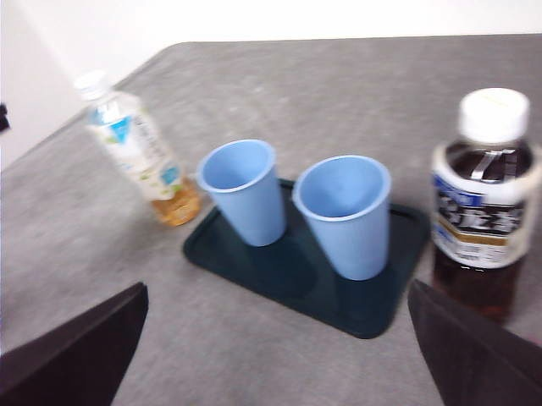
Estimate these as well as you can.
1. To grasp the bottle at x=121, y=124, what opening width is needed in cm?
Probably around 5.9 cm.
